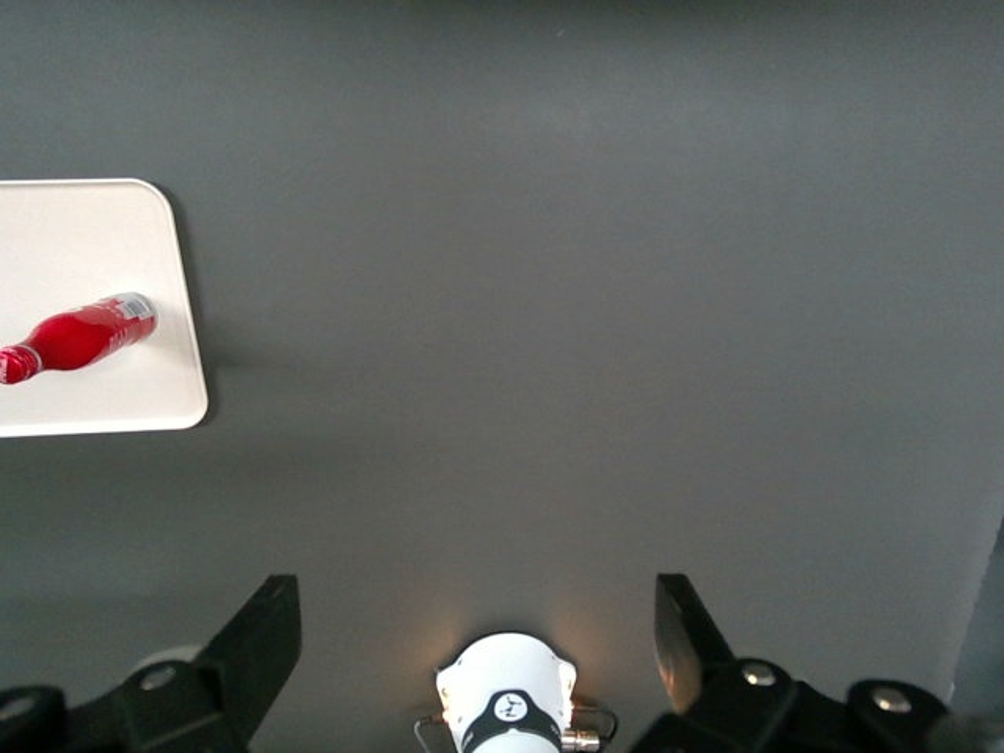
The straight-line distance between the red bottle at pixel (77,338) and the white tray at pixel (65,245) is 6 inches.
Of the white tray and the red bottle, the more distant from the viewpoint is the white tray.
